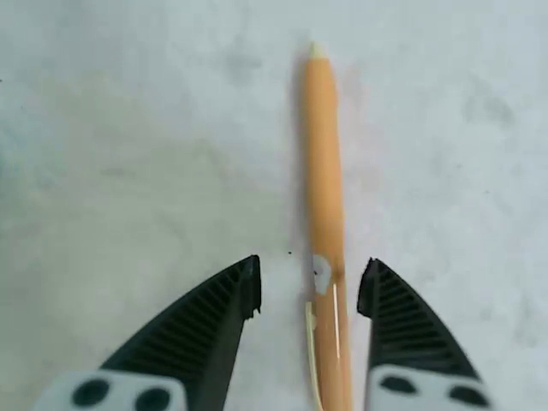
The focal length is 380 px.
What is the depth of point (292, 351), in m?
0.15
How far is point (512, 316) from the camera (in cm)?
15.2
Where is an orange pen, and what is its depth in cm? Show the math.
Location: (326, 314)
Edges: (309, 228), (342, 226)
Size in pixels = √((342 − 309)² + (228 − 226)²) = 33 px
True size ≈ 1.3 cm
Distance from the camera = focal length × true size ÷ size in pixels = 380 × 1.3 ÷ 33 = 15.0 cm
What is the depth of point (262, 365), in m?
0.15
